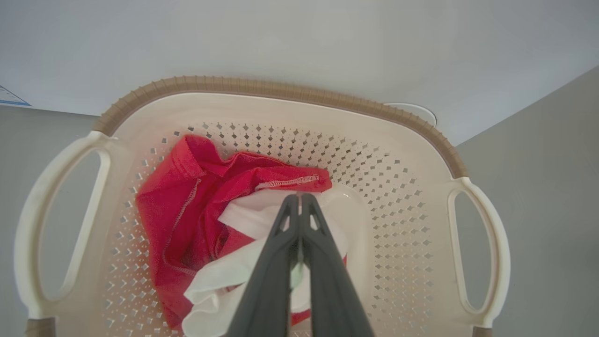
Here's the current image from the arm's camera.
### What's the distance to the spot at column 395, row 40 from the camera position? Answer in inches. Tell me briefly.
About 7.1 inches from the camera.

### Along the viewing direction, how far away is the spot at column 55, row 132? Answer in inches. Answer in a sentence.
It's roughly 10.8 inches from the lens.

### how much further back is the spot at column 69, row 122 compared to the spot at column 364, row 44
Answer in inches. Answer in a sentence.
That's about 3.8 inches.

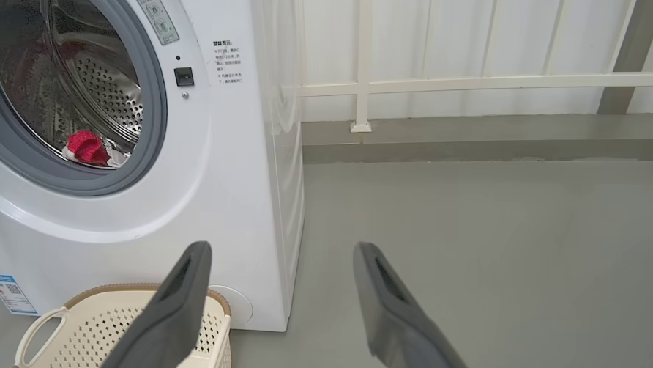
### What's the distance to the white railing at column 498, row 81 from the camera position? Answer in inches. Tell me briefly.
About 54.0 inches from the camera.

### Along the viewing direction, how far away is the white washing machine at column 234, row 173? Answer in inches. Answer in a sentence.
It's roughly 19.2 inches from the lens.

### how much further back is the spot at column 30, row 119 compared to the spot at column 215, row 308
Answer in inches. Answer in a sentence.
That's about 5.0 inches.

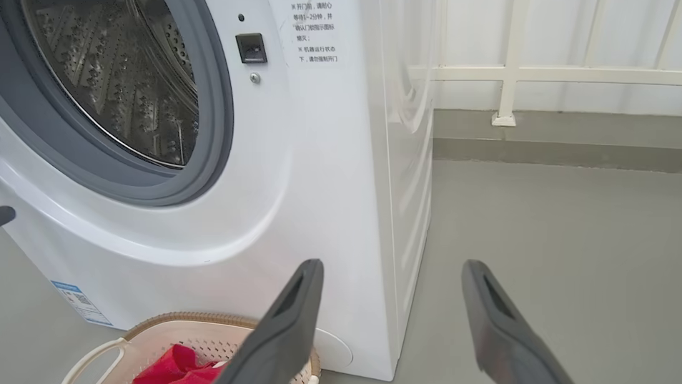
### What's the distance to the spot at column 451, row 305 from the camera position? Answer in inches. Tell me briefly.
About 24.9 inches from the camera.

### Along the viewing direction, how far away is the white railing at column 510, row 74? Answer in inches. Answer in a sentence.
It's roughly 42.7 inches from the lens.

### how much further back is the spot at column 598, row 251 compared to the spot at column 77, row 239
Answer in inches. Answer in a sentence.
That's about 6.9 inches.

